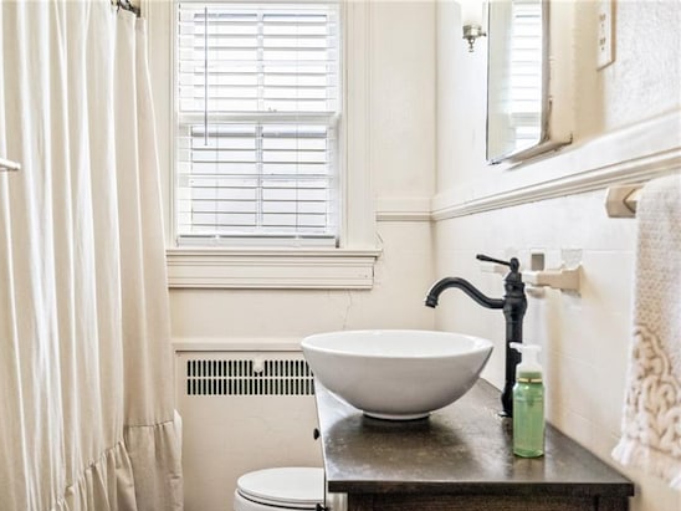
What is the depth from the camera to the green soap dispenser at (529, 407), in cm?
110.5
